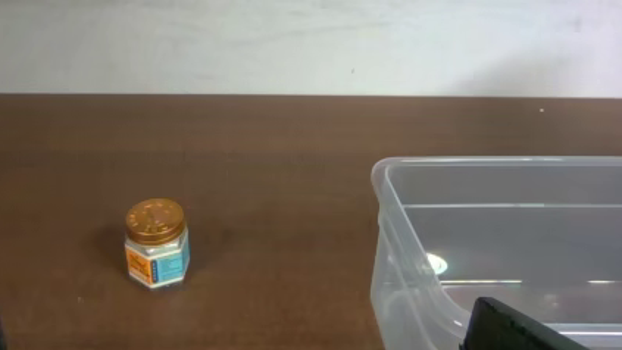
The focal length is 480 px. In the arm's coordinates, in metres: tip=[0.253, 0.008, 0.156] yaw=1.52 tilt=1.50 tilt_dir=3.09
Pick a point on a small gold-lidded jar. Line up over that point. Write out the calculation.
Small gold-lidded jar: at (158, 234)
Going straight down, the gripper lands: below the picture
Gap right in the picture ≈ -0.053 m
Gap up in the picture ≈ 0.184 m
Picture right, in the arm's axes = (cos(yaw), sin(yaw)) = (cos(1.52), sin(1.52)) = (0.051, 0.999)
Picture up, in the arm's axes = (-sin(yaw), cos(yaw)) = (-0.999, 0.051)
Move = gap right · picture right + gap up · picture up = -0.053 · (0.051, 0.999) + 0.184 · (-0.999, 0.051) = (-0.187, -0.044) m
Target = tip + move = (0.253, 0.008) + (-0.187, -0.044) = (0.066, -0.036) m
Length of the move = √((-0.187)² + (-0.044)²) = 0.192 m
Lined up to begin with (within 0.02 m)? 0.192 ≥ 0.02, so no
